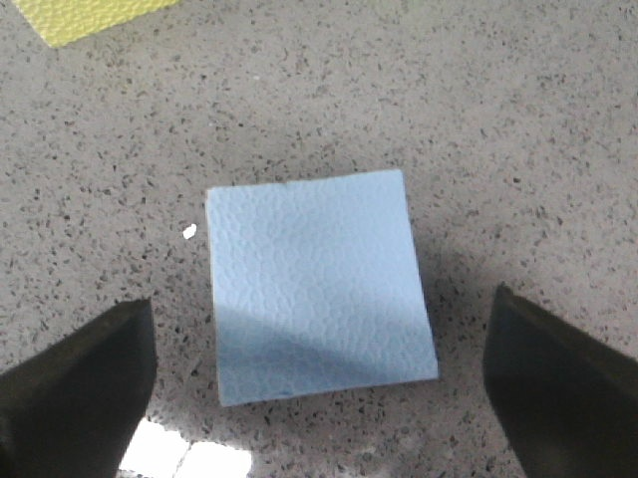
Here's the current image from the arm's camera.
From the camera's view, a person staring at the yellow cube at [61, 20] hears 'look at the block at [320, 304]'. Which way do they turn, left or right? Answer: Right
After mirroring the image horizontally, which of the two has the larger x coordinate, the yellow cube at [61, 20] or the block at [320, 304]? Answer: The yellow cube
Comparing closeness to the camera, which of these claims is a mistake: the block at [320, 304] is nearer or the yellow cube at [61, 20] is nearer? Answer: The yellow cube is nearer
